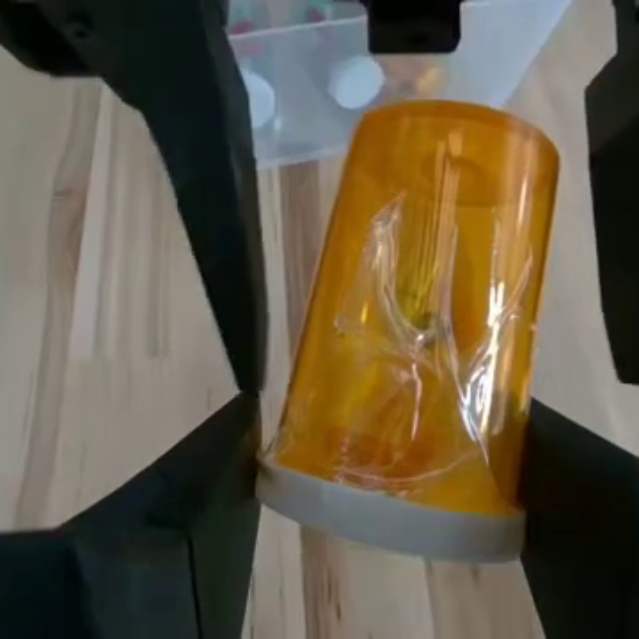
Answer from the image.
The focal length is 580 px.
Question: Longest side of the orange bottle at [393, 455] — how long in centimetres? Leave out the unit.
Answer: 7.0

Question: How far are the white cap at [357, 78] and the orange bottle at [393, 455] from each other in centimetres? Leave out the unit.
Answer: 19.6

Question: how wide would u say the orange bottle at [393, 455] is
Measure in centimetres. Leave out the unit.
Answer: 3.6

Question: What's the distance to the orange bottle at [393, 455] from the camera position in centimetres? Leave out the unit.
Answer: 8.1

Question: Depth of the white cap at [357, 78] from the viewer in centimetres? Leave out the unit.
Answer: 23.7

